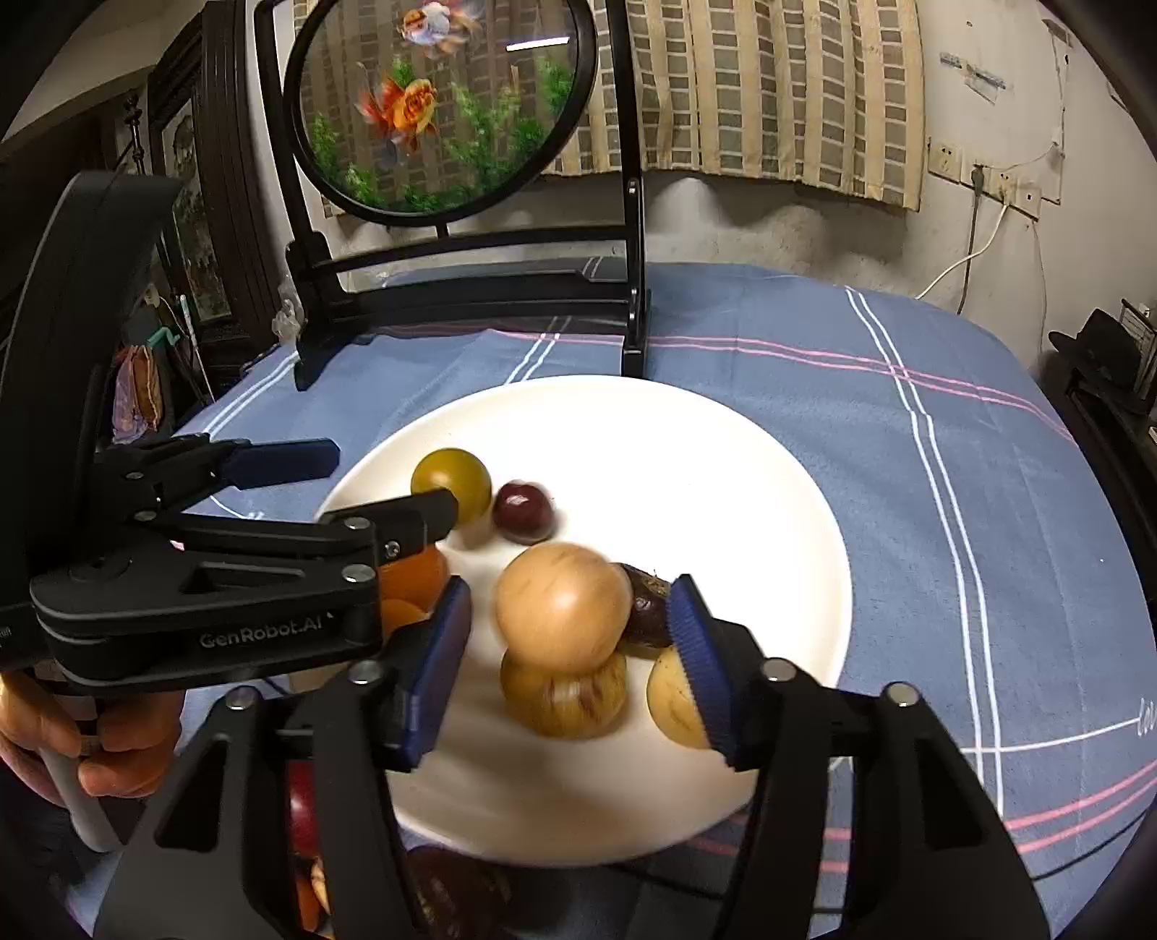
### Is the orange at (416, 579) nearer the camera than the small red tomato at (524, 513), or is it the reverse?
the orange

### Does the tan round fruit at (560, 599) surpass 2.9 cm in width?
yes

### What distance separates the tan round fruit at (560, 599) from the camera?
12.7 cm

